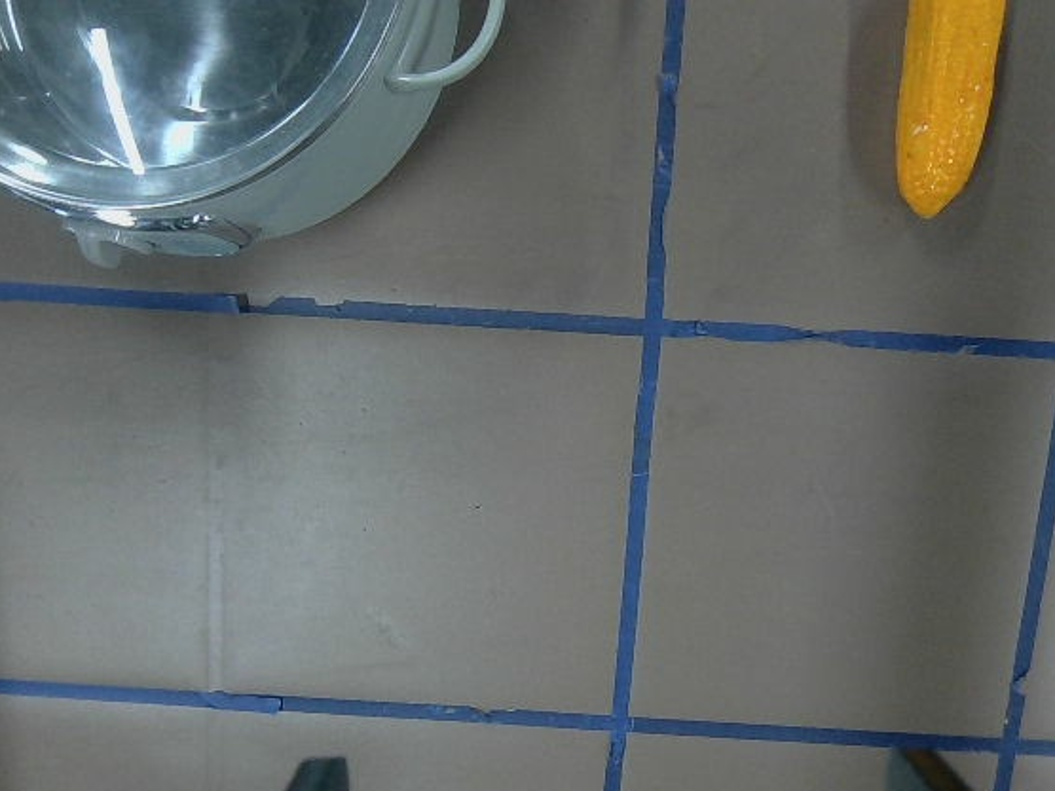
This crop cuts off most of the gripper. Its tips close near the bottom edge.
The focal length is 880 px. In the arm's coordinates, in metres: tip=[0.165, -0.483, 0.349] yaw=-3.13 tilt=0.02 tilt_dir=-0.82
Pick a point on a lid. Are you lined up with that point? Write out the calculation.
Lid: at (84, 103)
Spot straight below the gripper: (575, 495)
Offset right in the image ~ -0.222 m
Offset up in the image ~ 0.198 m
Image right, in the arm's axes = (cos(yaw), sin(yaw)) = (cos(-3.13), sin(-3.13)) = (-1.000, -0.012)
Image up, in the arm's axes = (-sin(yaw), cos(yaw)) = (0.012, -1.000)
Move = offset right * image right + offset up * image up = -0.222 * (-1.000, -0.012) + 0.198 * (0.012, -1.000) = (0.224, -0.195) m
Goal = tip + move = (0.165, -0.483) + (0.224, -0.195) = (0.389, -0.678) m
Length of the move = sqrt(0.224**2 + (-0.195)**2) = 0.297 m
Lined up (within 0.02 m)? 0.297 >= 0.02, so no
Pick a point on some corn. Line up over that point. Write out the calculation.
Corn: at (953, 36)
Spot straight below the gripper: (575, 495)
Offset right in the image ~ 0.188 m
Offset up in the image ~ 0.231 m
Image right, in the arm's axes = (cos(yaw), sin(yaw)) = (cos(-3.13), sin(-3.13)) = (-1.000, -0.012)
Image up, in the arm's axes = (-sin(yaw), cos(yaw)) = (0.012, -1.000)
Move = offset right * image right + offset up * image up = 0.188 * (-1.000, -0.012) + 0.231 * (0.012, -1.000) = (-0.185, -0.233) m
Goal = tip + move = (0.165, -0.483) + (-0.185, -0.233) = (-0.020, -0.716) m
Length of the move = sqrt((-0.185)**2 + (-0.233)**2) = 0.298 m
Lined up before the move (within 0.02 m)? 0.298 >= 0.02, so no
